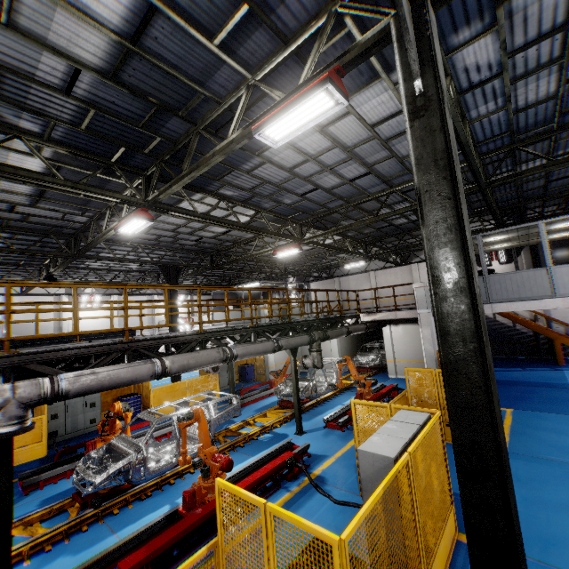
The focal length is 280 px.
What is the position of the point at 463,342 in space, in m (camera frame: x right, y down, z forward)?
(1.88, 0.61, 2.99)

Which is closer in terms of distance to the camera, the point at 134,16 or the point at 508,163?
the point at 134,16

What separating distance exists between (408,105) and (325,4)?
257 centimetres

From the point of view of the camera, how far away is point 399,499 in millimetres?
3836

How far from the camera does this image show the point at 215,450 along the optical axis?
7.08 meters

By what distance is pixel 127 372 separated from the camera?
19.8ft

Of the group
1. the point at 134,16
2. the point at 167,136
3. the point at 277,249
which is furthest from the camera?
the point at 277,249

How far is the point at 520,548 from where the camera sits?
8.96ft

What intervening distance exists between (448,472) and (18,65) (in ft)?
35.8

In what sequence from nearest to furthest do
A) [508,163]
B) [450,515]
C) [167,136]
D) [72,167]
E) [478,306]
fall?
1. [478,306]
2. [450,515]
3. [167,136]
4. [72,167]
5. [508,163]

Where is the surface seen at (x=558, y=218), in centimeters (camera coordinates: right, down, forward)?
(1030, -249, 1068)

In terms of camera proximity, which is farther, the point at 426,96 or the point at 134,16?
the point at 134,16

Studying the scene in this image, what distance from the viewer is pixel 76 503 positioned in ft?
24.3

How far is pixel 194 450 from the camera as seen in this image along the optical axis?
30.2 ft

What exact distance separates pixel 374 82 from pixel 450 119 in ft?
11.5

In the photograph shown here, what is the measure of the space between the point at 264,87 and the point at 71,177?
6930mm

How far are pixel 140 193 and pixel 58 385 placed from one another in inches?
240

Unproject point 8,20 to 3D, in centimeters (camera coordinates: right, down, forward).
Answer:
(-408, -389, 420)

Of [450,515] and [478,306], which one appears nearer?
[478,306]

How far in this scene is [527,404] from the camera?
38.1ft

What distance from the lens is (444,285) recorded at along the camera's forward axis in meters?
3.12

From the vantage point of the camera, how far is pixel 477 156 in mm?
8922

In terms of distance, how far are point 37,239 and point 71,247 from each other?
1656 mm
